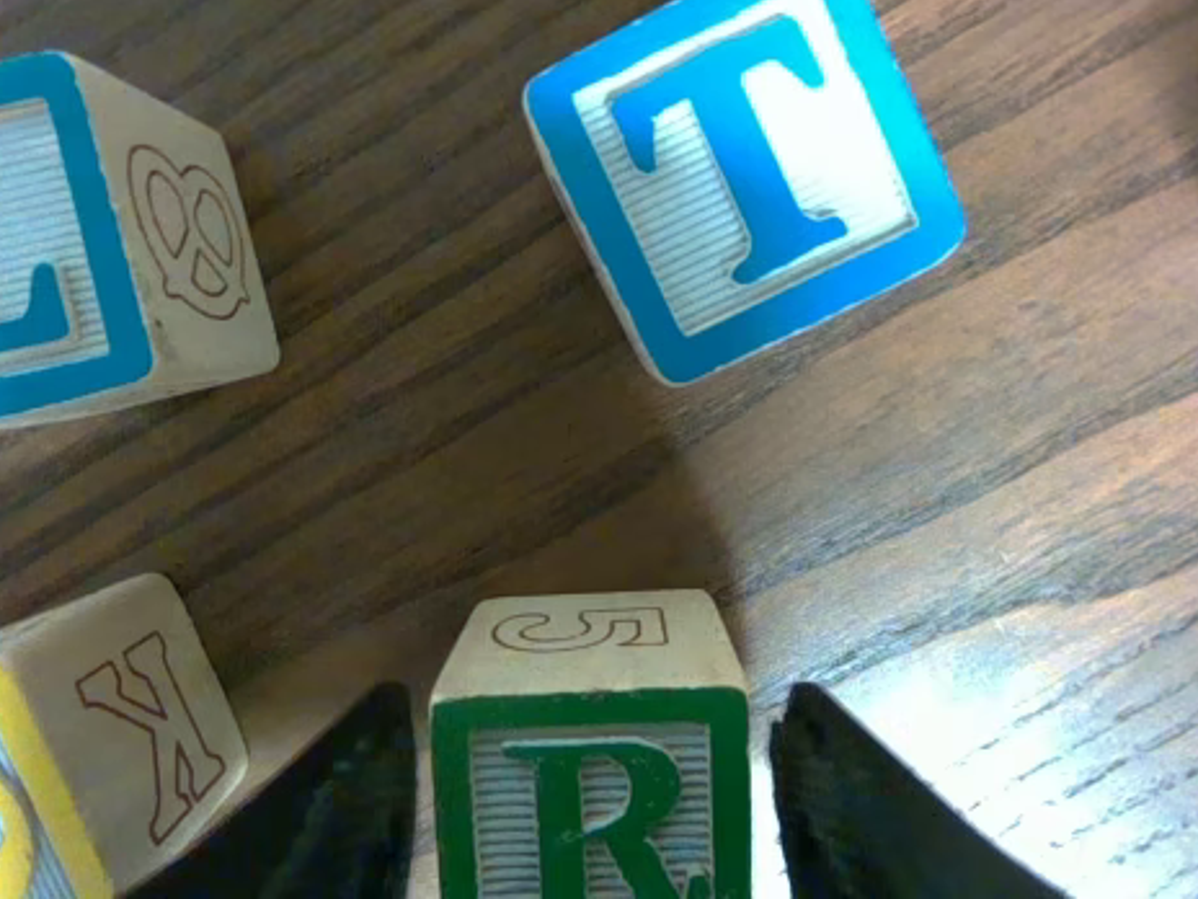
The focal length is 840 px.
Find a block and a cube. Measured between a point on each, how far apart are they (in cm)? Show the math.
Block: at (9, 205), depth ≈ 7.3 cm
Cube: at (589, 696), depth ≈ 7.5 cm
Difference in the image plane ≈ 6.7 cm
Depth difference = 7.5 − 7.3 = 0.2 cm
Straight-line distance = √(difference in the image plane² + depth difference²) = √(6.7² + 0.2²) = 6.7 cm
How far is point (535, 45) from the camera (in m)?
0.100
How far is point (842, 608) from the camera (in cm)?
10.6
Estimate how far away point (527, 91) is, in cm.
7.2
